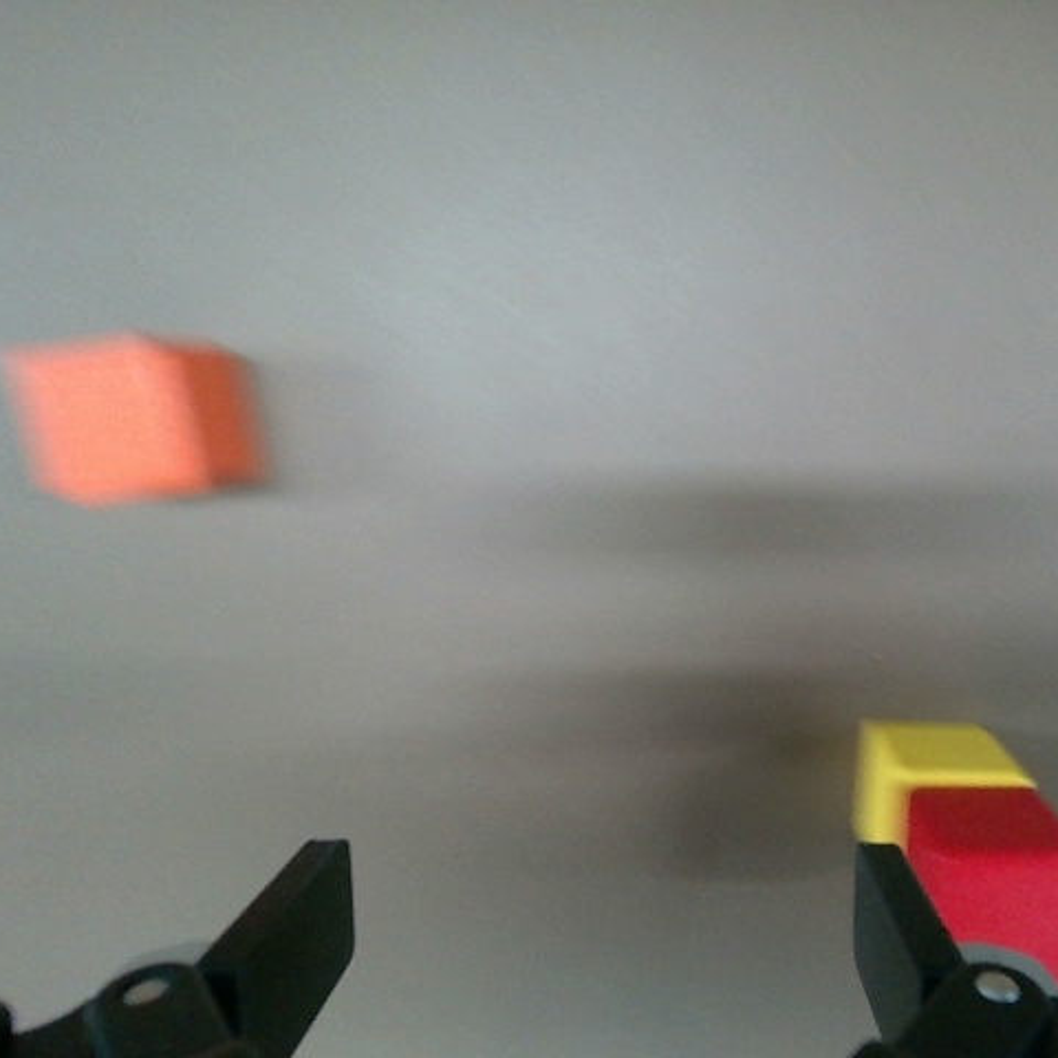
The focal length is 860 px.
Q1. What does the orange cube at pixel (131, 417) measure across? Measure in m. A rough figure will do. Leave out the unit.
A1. 0.06

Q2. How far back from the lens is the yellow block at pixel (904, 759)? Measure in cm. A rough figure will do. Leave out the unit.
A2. 32

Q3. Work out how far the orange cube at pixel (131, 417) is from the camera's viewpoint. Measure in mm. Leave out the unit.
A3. 293

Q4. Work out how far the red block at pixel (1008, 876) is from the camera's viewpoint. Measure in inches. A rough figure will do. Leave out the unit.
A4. 10

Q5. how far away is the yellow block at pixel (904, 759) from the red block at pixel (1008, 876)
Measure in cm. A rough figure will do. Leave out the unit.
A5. 7

